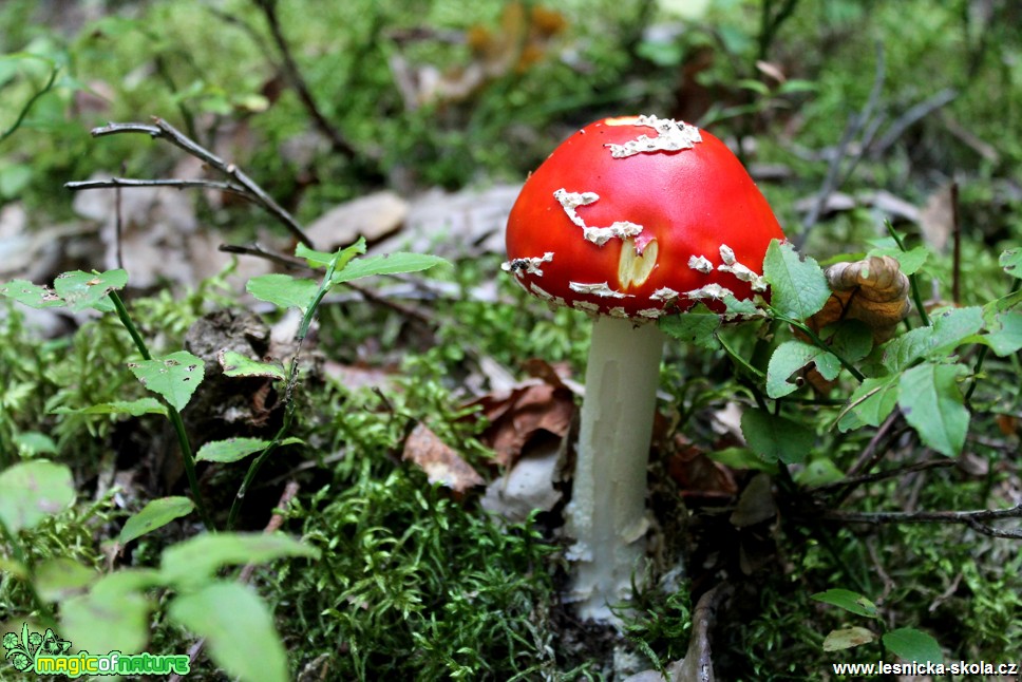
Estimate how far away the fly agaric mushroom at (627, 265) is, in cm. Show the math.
Opposite edges: (754, 182), (573, 598)
True size ≈ 10.6 cm
Apparent size = √((754 − 573)² + (598 − 182)²) = 454 px
Focal length ≈ 1150 px
Depth = focal length × true size ÷ apparent size = 1150 × 10.6 ÷ 454 = 26.9 cm
